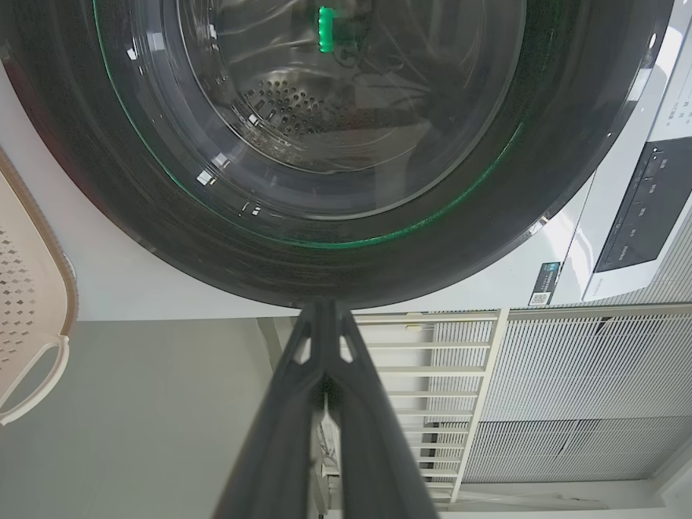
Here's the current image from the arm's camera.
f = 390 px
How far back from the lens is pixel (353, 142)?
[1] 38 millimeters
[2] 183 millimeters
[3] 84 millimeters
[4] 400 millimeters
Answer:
4
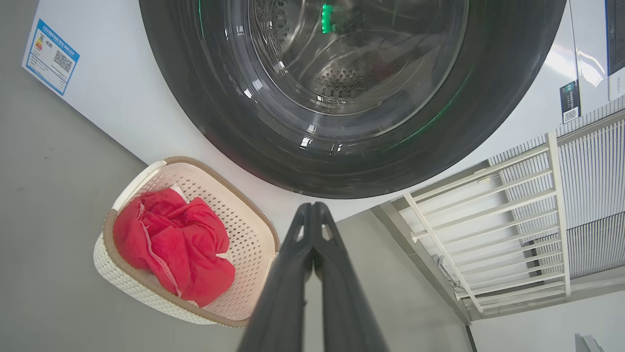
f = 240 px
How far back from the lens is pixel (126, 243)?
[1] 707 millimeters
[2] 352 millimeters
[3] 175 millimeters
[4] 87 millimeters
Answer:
2
